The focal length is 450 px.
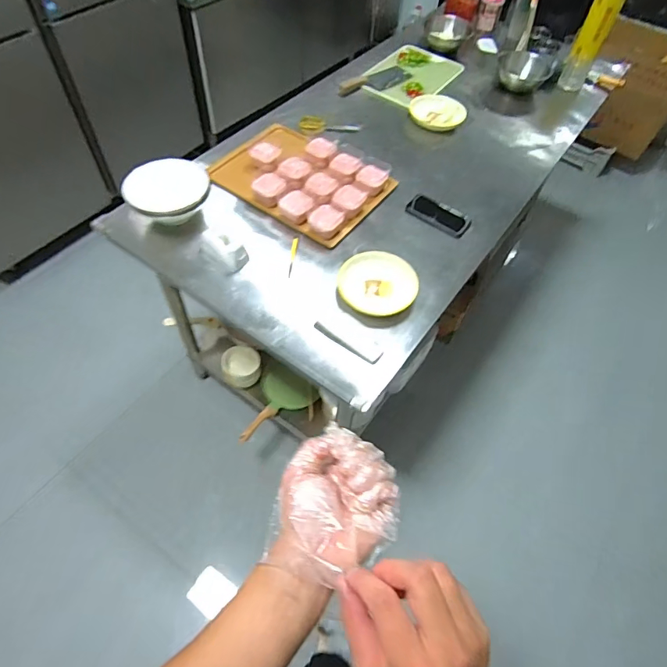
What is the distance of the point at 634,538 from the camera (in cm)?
170.8

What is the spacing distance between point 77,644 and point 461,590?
61.95 inches

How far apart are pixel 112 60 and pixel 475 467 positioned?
2.344 metres

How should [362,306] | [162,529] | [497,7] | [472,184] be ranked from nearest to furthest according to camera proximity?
[362,306] < [472,184] < [162,529] < [497,7]

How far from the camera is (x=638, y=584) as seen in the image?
164.1cm

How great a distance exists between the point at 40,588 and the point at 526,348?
6.696 feet

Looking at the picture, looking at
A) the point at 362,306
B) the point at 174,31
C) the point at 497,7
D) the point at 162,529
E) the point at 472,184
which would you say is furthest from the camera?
the point at 174,31

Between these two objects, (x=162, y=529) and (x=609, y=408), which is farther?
(x=609, y=408)

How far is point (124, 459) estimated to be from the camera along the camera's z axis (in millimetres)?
1613

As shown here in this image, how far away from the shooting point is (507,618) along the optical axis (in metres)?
1.864

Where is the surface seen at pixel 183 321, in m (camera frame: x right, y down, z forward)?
(-0.505, -0.041, 1.522)

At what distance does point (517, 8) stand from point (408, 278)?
4.696 ft

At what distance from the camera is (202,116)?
233.4 centimetres

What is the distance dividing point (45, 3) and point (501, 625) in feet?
9.553

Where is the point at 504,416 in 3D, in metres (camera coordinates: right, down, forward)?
(0.774, 0.377, 2.056)

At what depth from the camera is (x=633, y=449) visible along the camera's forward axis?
1.886m

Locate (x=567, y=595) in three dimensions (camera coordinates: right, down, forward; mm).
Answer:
(913, 1023, 1770)

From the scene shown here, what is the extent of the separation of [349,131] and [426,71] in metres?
0.446

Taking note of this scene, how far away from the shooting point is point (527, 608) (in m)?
1.832

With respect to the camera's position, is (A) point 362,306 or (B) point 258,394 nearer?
(A) point 362,306

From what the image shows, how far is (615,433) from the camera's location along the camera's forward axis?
188.5cm

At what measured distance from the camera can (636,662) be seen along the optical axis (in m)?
1.584

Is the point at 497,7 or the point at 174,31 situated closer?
the point at 497,7
